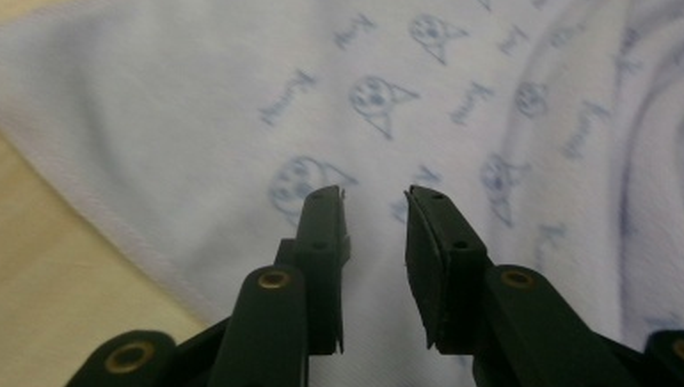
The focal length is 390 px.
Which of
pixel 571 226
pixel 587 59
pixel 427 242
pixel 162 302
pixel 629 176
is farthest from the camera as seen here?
pixel 587 59

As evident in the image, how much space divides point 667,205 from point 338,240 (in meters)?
0.144

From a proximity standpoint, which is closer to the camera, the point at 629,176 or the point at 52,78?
the point at 52,78

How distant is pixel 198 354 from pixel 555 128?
0.534 feet

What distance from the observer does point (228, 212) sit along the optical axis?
0.127 metres

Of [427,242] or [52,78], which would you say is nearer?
[427,242]

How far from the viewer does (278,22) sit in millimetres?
167

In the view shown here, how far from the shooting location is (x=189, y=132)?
0.445 ft

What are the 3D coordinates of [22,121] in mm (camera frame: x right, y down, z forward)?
(-105, -24, 124)

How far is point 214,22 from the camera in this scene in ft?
0.522

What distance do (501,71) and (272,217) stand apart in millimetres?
132

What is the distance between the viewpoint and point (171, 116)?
137 mm

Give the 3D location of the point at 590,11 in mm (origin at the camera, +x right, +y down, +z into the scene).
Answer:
(137, -100, 212)

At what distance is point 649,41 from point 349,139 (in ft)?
0.595

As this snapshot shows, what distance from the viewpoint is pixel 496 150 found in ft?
0.530

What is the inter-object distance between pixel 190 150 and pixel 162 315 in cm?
5.5

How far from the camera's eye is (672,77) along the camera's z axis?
197 millimetres

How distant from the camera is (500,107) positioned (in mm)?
174

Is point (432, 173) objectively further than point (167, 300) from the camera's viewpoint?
Yes

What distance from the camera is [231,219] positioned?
12.6 cm

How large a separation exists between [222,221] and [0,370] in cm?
6.6

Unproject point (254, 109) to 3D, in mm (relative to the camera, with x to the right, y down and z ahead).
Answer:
(-33, -32, 146)

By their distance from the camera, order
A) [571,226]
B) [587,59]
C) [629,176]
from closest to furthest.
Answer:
[571,226], [629,176], [587,59]
